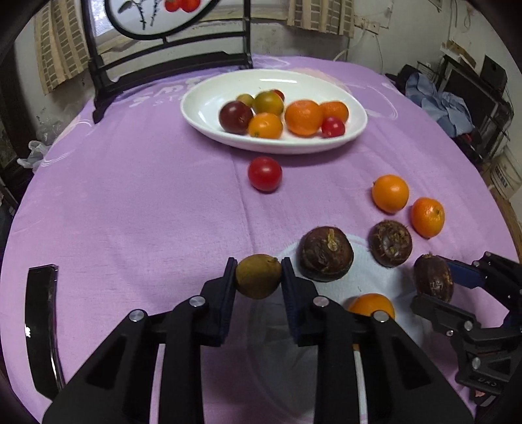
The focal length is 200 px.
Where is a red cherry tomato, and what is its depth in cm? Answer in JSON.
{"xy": [265, 173], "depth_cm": 16.4}
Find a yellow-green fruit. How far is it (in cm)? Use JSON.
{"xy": [258, 274], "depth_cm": 10.3}
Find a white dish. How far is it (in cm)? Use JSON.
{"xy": [202, 103], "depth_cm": 25.4}
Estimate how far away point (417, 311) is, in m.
0.093
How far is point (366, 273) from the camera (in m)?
0.140
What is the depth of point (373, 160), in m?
0.215
